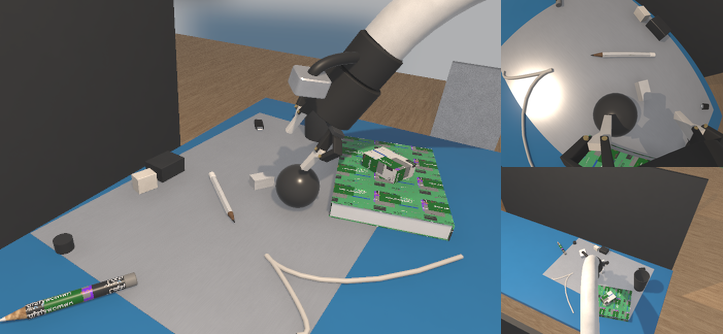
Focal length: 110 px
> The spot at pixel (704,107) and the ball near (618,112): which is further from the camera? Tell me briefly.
The spot at pixel (704,107), it's more distant.
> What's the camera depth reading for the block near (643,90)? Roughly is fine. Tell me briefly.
It's 20 cm away.
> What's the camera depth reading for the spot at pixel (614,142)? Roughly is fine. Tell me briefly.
Somewhere near 19 cm.
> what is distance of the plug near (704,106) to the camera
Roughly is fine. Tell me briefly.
25 cm from the camera.
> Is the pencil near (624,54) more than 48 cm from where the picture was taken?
No
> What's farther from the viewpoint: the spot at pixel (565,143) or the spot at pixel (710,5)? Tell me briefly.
Looks like the spot at pixel (710,5).
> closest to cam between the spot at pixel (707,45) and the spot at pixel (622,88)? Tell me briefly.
the spot at pixel (622,88)
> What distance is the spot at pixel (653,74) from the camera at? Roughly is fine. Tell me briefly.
Maybe 23 cm.
